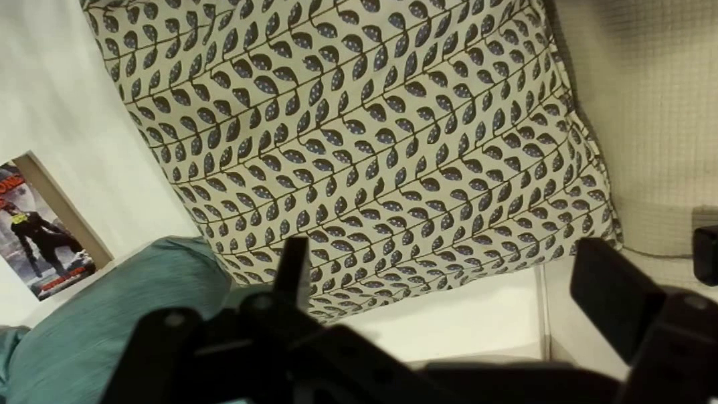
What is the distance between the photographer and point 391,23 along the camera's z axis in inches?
16.43

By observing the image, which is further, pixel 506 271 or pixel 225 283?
pixel 225 283

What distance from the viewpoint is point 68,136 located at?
1.988ft

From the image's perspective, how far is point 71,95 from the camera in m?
0.588

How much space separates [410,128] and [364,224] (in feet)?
0.338

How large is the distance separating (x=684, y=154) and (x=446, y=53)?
24.2 cm

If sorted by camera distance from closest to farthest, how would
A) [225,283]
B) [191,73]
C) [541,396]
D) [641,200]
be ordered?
[541,396]
[191,73]
[641,200]
[225,283]

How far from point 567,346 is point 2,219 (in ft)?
2.594

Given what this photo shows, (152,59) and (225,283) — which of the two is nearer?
(152,59)

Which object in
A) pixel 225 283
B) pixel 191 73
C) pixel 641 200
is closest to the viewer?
pixel 191 73

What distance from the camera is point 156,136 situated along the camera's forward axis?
0.458 meters

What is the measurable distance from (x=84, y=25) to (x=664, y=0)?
59.6cm

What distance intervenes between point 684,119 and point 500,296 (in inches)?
13.73

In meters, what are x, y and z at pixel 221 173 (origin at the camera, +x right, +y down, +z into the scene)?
(-0.129, -0.027, 0.455)

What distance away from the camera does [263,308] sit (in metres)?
0.112

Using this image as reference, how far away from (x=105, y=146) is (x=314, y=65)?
34.3 centimetres

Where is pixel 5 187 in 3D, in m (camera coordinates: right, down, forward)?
(-0.439, -0.018, 0.599)

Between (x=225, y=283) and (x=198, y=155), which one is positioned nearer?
(x=198, y=155)

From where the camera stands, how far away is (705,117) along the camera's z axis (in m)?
0.446

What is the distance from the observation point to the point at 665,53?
0.443 metres

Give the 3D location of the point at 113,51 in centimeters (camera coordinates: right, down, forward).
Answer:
(-22.3, -13.7, 44.2)

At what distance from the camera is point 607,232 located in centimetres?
52.3

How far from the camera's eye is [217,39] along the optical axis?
41.7 cm
